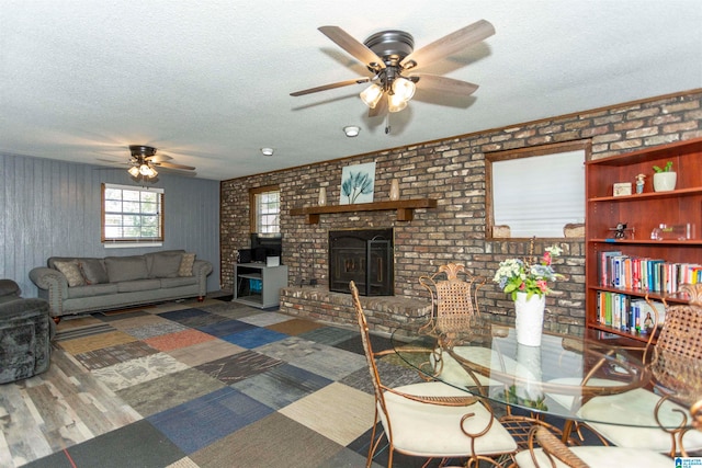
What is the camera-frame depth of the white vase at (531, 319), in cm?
186.7
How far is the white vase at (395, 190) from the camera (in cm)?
443.8
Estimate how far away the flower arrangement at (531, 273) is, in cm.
183.4
